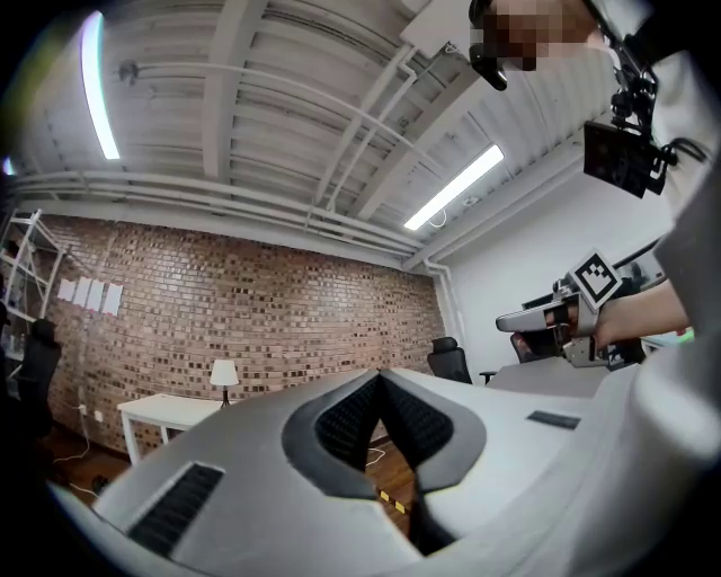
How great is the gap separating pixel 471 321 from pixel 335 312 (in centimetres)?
207.8

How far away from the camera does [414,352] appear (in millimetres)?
2269

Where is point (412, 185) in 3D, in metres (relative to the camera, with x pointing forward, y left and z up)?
(1.868, -0.540, 1.222)

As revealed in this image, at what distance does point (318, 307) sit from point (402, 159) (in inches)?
65.93

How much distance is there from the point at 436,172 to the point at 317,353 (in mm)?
2399

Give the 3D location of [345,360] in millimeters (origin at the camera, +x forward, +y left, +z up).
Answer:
(1721, 250, -806)

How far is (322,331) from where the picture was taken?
1711 millimetres

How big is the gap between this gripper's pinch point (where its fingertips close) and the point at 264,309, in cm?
170.5

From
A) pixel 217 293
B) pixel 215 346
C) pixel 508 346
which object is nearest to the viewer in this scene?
pixel 215 346

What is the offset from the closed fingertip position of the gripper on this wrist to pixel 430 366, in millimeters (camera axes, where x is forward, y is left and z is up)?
(1568, -667, -836)

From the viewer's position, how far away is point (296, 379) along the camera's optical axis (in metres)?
1.397

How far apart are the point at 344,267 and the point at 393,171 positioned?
4.123 ft

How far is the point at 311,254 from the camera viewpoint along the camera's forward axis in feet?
6.488

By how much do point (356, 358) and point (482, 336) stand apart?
6.223 feet

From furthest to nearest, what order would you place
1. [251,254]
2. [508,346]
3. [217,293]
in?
[508,346] → [251,254] → [217,293]

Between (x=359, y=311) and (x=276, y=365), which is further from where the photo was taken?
(x=359, y=311)

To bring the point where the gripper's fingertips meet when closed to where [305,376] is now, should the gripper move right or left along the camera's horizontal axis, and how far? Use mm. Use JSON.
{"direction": "left", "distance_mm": 607}

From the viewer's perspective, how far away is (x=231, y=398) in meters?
1.032

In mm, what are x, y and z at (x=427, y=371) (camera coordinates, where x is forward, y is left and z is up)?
(2266, -865, -1272)

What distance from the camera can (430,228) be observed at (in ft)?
8.755

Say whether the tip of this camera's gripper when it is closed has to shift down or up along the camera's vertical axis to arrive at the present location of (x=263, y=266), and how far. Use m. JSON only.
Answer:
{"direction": "up", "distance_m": 0.248}

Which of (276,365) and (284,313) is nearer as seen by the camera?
(276,365)

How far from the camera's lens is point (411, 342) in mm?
2317

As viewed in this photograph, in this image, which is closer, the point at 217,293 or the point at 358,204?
the point at 217,293

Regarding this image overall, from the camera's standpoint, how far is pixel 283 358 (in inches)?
55.32

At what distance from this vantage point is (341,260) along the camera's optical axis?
219.2cm

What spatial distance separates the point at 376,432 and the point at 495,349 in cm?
193.1
